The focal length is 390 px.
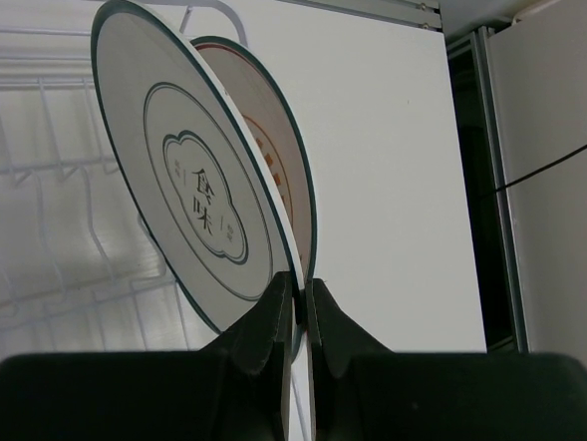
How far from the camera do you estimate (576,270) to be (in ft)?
2.139

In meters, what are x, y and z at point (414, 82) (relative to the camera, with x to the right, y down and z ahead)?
(0.164, -0.188, 0.530)

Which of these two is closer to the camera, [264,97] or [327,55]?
[264,97]

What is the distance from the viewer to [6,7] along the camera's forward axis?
30.4 centimetres

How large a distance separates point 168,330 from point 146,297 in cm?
3.5

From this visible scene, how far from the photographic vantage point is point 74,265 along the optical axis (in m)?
0.312

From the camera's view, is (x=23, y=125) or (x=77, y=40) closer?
(x=23, y=125)

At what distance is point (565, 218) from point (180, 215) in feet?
2.259

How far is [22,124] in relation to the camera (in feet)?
0.994

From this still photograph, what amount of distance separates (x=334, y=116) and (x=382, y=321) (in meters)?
0.250

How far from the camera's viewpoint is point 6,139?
0.297 meters

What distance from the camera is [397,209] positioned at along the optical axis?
49.5 centimetres

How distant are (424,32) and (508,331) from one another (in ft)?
1.864

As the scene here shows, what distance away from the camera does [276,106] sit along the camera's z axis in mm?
198

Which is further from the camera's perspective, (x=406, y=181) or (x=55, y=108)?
(x=406, y=181)

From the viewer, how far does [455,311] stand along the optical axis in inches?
21.06

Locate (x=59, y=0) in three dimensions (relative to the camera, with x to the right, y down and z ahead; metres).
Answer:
(-0.189, -0.178, 0.322)

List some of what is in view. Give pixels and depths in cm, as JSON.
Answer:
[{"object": "grey-ringed plate", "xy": [192, 195], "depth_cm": 19.4}, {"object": "orange-centred plate", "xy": [277, 153], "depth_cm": 20.0}]
